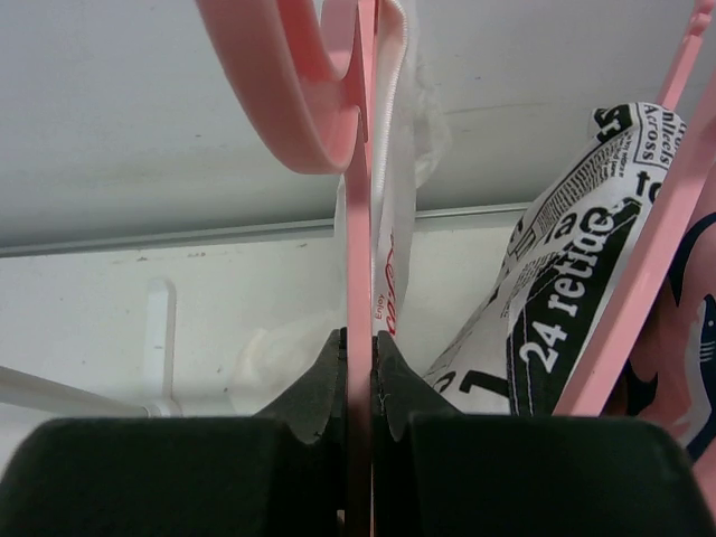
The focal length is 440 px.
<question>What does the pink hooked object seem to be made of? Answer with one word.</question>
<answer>Plastic</answer>
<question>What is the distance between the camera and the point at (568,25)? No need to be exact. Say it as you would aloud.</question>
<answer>Forty-one centimetres.</answer>
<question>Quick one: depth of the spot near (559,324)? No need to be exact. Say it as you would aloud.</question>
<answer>Eighteen centimetres.</answer>
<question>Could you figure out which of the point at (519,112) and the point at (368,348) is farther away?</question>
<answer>The point at (519,112).</answer>
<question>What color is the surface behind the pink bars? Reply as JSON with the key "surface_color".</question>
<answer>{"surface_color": "white"}</answer>
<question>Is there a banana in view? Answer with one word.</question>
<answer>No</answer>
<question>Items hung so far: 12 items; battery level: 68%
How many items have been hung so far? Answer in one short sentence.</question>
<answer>So far, 12 items have been hung.</answer>
